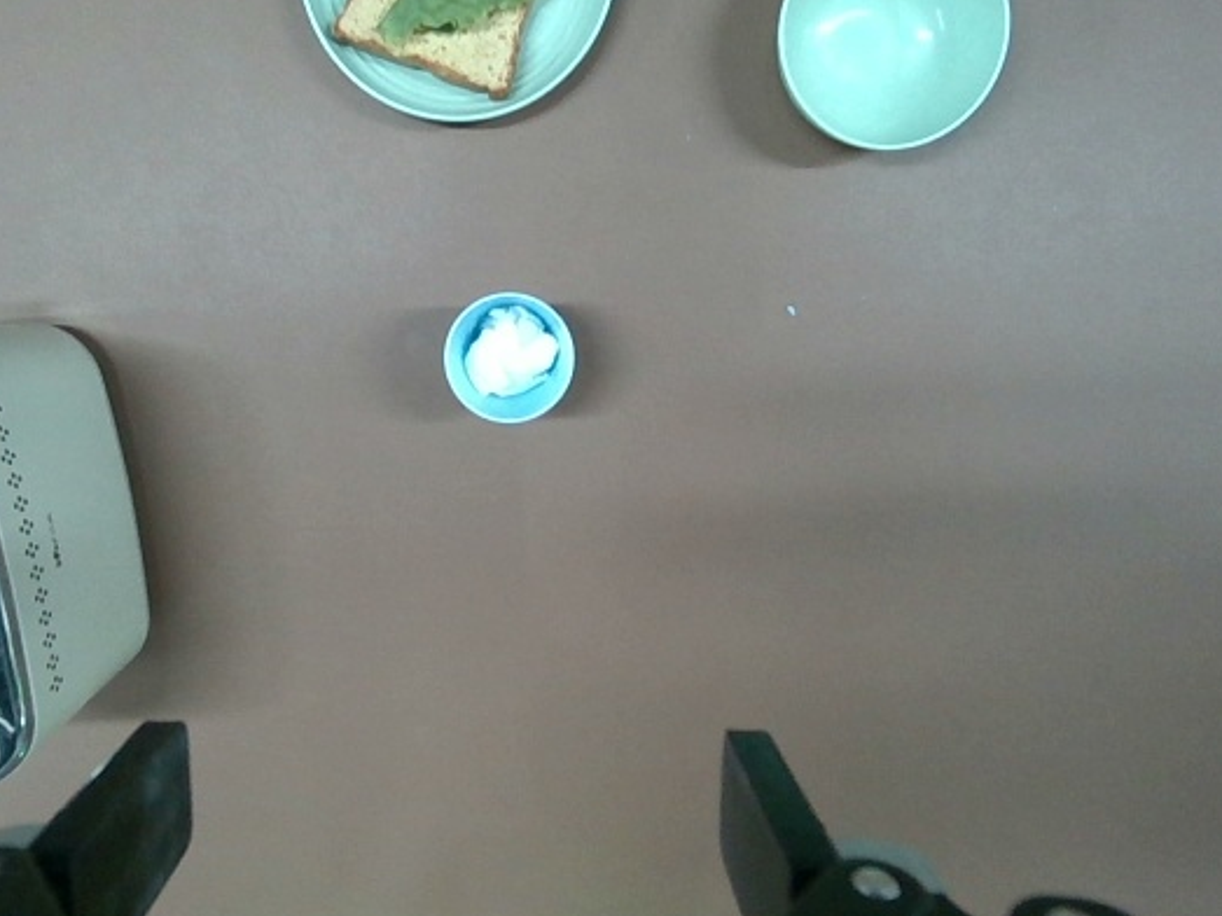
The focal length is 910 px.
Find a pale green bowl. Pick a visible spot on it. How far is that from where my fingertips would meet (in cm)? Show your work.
Where the fingertips would meet: at (457, 780), depth ≈ 16.4 cm
Pale green bowl: at (893, 24), depth ≈ 56.0 cm
Ahead = object depth - fingertip depth = 56.0 - 16.4 = 39.6 cm
Right of the fingertips ≈ 24.7 cm
Down from the fingertips ≈ -32.0 cm
Straight-line distance = sqrt(ahead^2 + right^2 + down^2) = sqrt(39.6^2 + 24.7^2 + (-32.0)^2) = 56.6 cm
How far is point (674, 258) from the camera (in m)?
0.602
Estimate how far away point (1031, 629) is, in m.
0.639
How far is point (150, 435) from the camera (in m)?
0.630
